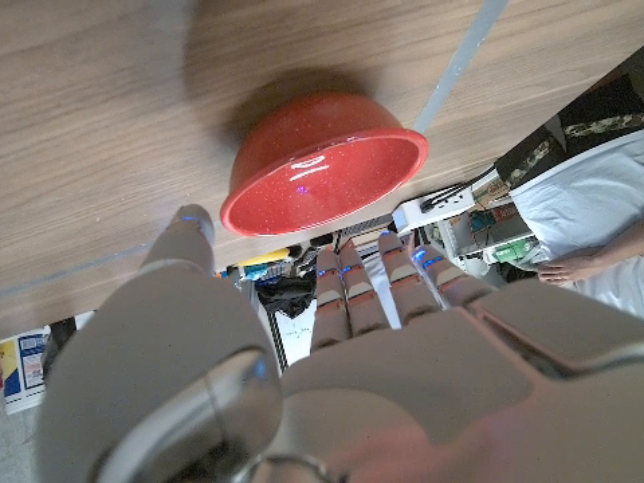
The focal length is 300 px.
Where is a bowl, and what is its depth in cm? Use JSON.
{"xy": [324, 164], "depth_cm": 28.7}
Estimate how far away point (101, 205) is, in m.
0.252
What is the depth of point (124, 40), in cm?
13.0
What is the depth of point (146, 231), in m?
0.331
